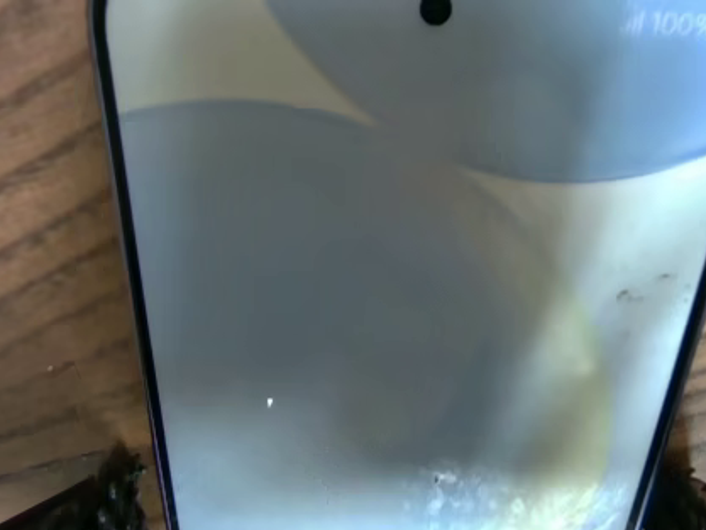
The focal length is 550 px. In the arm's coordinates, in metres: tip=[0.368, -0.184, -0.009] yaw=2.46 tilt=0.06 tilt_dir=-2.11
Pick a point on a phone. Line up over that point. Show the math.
Phone: at (430, 176)
Spot straight below the gripper: (395, 500)
Error right in the image ≈ 0.004 m
Error up in the image ≈ 0.056 m
Image right, in the arm's axes = (cos(yaw), sin(yaw)) = (cos(2.46), sin(2.46)) = (-0.777, 0.630)
Image up, in the arm's axes = (-sin(yaw), cos(yaw)) = (-0.630, -0.777)
Move = error right × image right + error up × image up = 0.004 × (-0.777, 0.630) + 0.056 × (-0.630, -0.777) = (-0.038, -0.041) m
New position = tip + move = (0.368, -0.184) + (-0.038, -0.041) = (0.330, -0.225) m
Length of the move = √((-0.038)² + (-0.041)²) = 0.056 m
Lined up to begin with (within 0.02 m)? 0.056 ≥ 0.02, so no
